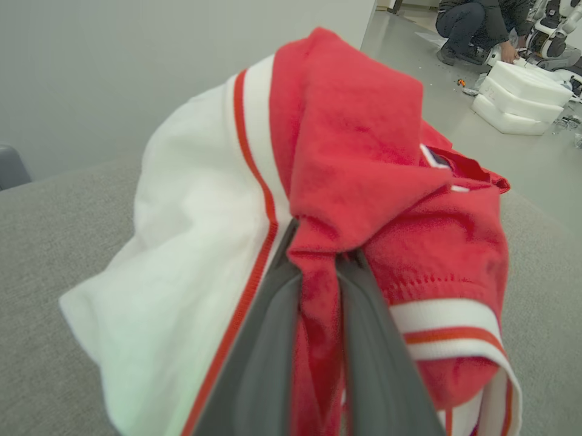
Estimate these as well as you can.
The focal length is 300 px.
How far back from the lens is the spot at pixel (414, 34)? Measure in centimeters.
303.5 centimeters
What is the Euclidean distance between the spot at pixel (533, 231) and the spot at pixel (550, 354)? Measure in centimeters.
18.5 centimeters
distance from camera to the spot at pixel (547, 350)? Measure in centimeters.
25.1 centimeters
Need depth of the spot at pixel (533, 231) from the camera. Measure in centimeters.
37.2 centimeters
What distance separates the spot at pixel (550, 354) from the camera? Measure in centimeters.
25.0 centimeters
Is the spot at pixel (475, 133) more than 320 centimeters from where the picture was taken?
no
